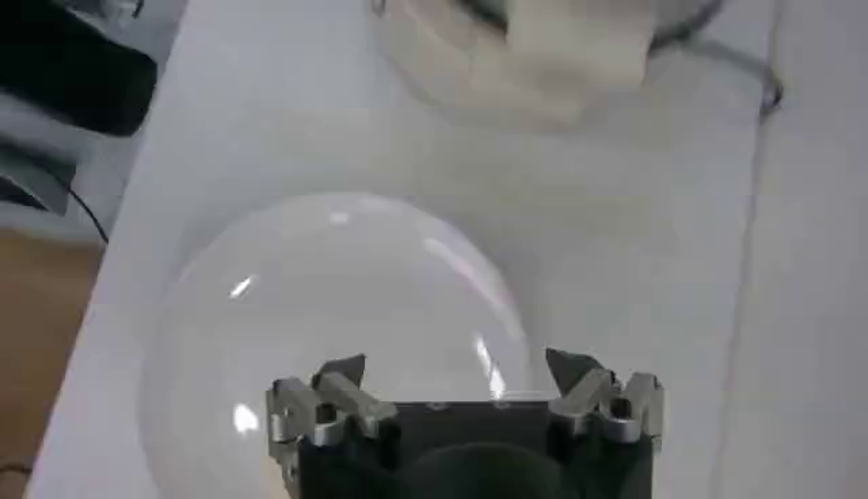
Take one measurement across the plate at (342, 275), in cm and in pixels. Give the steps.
Physical span ≈ 29.6 cm
Opposite edges: (139, 413), (486, 260)
Apparent span = sqrt((486 - 139)^2 + (413 - 260)^2) = 379 px
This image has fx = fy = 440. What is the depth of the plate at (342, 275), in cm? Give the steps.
Distance from the camera = focal length * physical span / apparent span = 440 * 29.6 / 379 = 34.4 cm
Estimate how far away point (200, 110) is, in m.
0.379
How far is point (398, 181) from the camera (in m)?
0.403
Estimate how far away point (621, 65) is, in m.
0.239
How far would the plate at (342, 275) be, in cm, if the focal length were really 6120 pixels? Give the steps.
Distance from the camera = focal length * physical span / apparent span = 6120 * 29.6 / 379 = 478.0 cm
